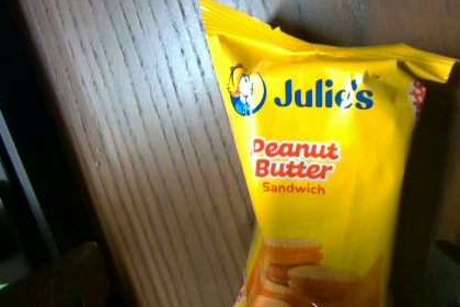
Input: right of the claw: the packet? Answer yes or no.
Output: Yes
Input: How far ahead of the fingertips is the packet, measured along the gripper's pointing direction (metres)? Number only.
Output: 0.010
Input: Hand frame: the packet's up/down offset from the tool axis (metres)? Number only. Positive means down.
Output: -0.044
